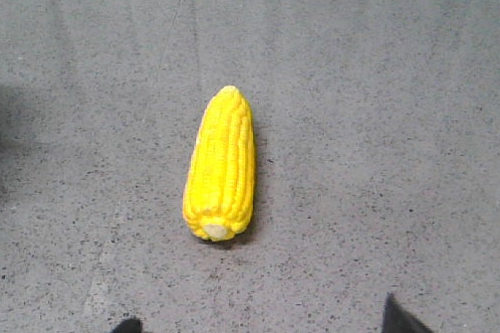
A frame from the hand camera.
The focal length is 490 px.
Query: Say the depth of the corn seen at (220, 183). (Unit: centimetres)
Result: 35.1 centimetres
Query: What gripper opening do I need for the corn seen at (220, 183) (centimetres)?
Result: 4.9 centimetres
